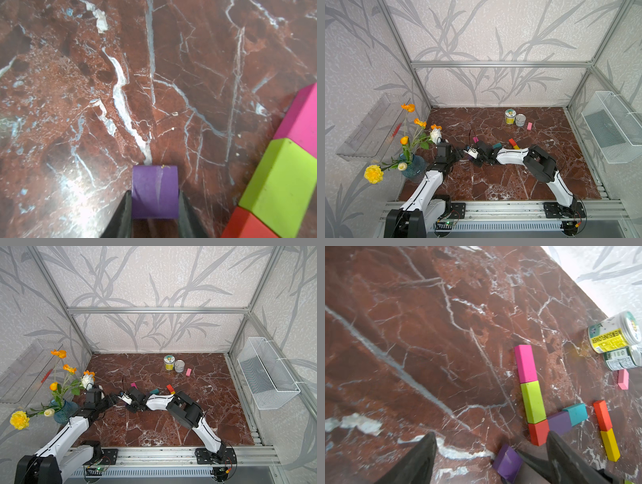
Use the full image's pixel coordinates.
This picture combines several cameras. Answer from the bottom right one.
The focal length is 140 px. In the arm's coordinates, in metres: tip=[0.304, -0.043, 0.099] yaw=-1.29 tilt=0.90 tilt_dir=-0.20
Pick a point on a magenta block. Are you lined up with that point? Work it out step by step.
Magenta block: at (525, 364)
Spot straight below the gripper: (455, 424)
Offset right in the picture ≈ 0.107 m
Offset up in the picture ≈ 0.083 m
Picture right, in the arm's axes = (cos(yaw), sin(yaw)) = (cos(-1.29), sin(-1.29)) = (0.277, -0.961)
Picture up, in the arm's axes = (-sin(yaw), cos(yaw)) = (0.961, 0.277)
Move = offset right · picture right + offset up · picture up = 0.107 · (0.277, -0.961) + 0.083 · (0.961, 0.277) = (0.109, -0.080) m
Goal = tip + move = (0.304, -0.043) + (0.109, -0.080) = (0.413, -0.123) m
Distance to move = √(0.109² + (-0.080)²) = 0.135 m
Lined up (within 0.02 m)? 0.135 ≥ 0.02, so no
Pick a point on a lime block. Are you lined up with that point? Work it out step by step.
Lime block: at (533, 401)
Spot straight below the gripper: (455, 424)
Offset right in the picture ≈ 0.120 m
Offset up in the picture ≈ 0.027 m
Picture right, in the arm's axes = (cos(yaw), sin(yaw)) = (cos(-1.29), sin(-1.29)) = (0.277, -0.961)
Picture up, in the arm's axes = (-sin(yaw), cos(yaw)) = (0.961, 0.277)
Move = offset right · picture right + offset up · picture up = 0.120 · (0.277, -0.961) + 0.027 · (0.961, 0.277) = (0.059, -0.108) m
Goal = tip + move = (0.304, -0.043) + (0.059, -0.108) = (0.363, -0.151) m
Distance to move = √(0.059² + (-0.108)²) = 0.123 m
Lined up (within 0.02 m)? 0.123 ≥ 0.02, so no
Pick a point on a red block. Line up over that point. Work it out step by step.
Red block: at (539, 432)
Spot straight below the gripper: (455, 424)
Offset right in the picture ≈ 0.128 m
Offset up in the picture ≈ -0.016 m
Picture right, in the arm's axes = (cos(yaw), sin(yaw)) = (cos(-1.29), sin(-1.29)) = (0.277, -0.961)
Picture up, in the arm's axes = (-sin(yaw), cos(yaw)) = (0.961, 0.277)
Move = offset right · picture right + offset up · picture up = 0.128 · (0.277, -0.961) + (-0.016) · (0.961, 0.277) = (0.020, -0.127) m
Goal = tip + move = (0.304, -0.043) + (0.020, -0.127) = (0.324, -0.170) m
Distance to move = √(0.020² + (-0.127)²) = 0.129 m
Lined up before moving (within 0.02 m)? 0.129 ≥ 0.02, so no
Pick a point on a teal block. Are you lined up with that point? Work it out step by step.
Teal block: at (576, 414)
Spot straight below the gripper: (455, 424)
Offset right in the picture ≈ 0.236 m
Offset up in the picture ≈ 0.005 m
Picture right, in the arm's axes = (cos(yaw), sin(yaw)) = (cos(-1.29), sin(-1.29)) = (0.277, -0.961)
Picture up, in the arm's axes = (-sin(yaw), cos(yaw)) = (0.961, 0.277)
Move = offset right · picture right + offset up · picture up = 0.236 · (0.277, -0.961) + 0.005 · (0.961, 0.277) = (0.070, -0.225) m
Goal = tip + move = (0.304, -0.043) + (0.070, -0.225) = (0.374, -0.268) m
Distance to move = √(0.070² + (-0.225)²) = 0.236 m
Lined up (within 0.02 m)? 0.236 ≥ 0.02, so no
